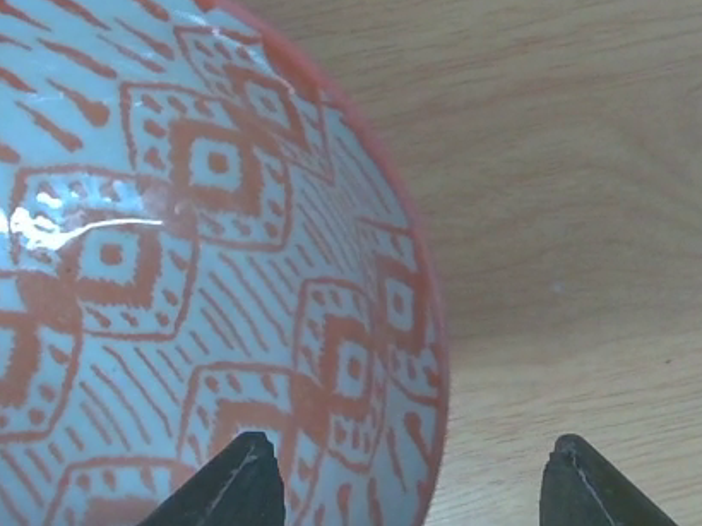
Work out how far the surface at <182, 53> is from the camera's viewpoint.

About 10.2 centimeters from the camera.

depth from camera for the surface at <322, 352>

Close to 12.9 centimeters.

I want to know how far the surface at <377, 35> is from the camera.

It's 14.3 centimeters away.

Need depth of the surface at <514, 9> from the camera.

14.1 centimeters from the camera.

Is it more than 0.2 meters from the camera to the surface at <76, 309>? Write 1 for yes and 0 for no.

0

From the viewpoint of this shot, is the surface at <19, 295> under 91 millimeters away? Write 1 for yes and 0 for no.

0

